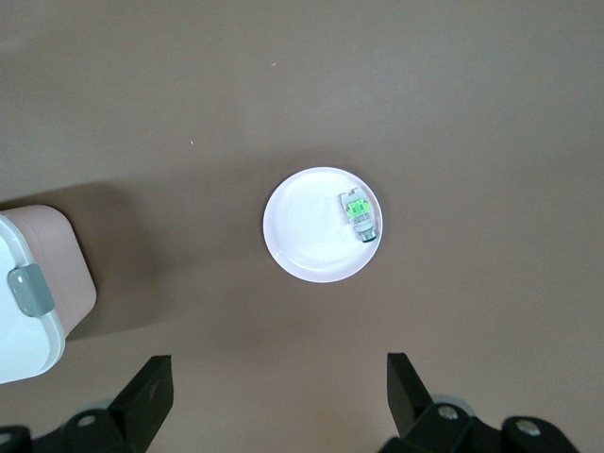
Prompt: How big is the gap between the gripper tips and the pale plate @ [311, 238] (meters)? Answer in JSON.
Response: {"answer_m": 0.425}

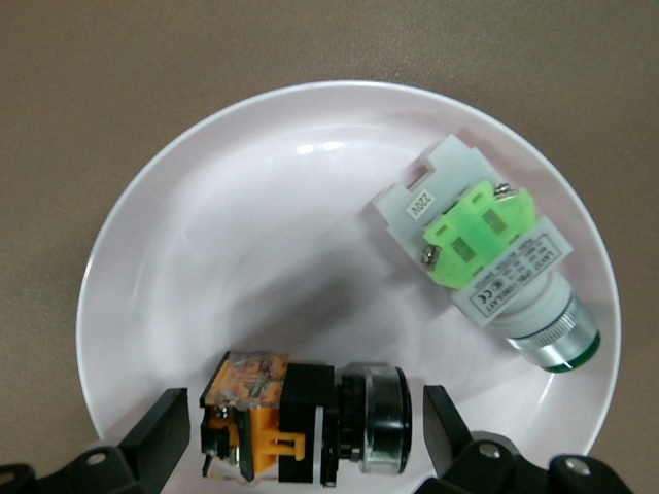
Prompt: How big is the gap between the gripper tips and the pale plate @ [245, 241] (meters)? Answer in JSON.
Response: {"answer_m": 0.068}

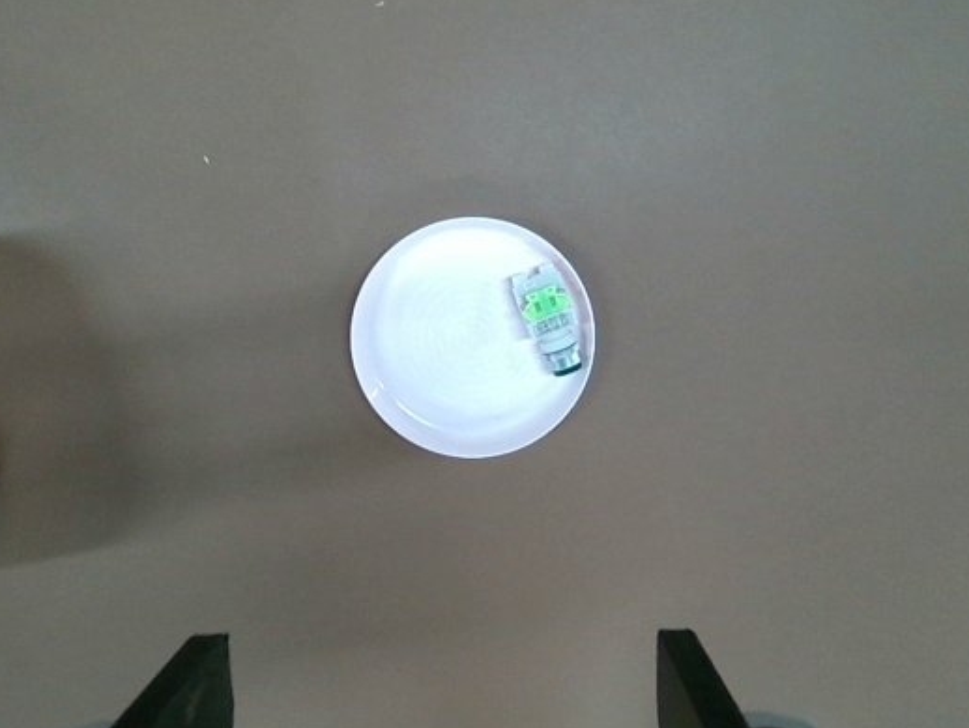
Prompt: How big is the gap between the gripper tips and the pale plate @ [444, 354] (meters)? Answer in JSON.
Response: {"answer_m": 0.408}

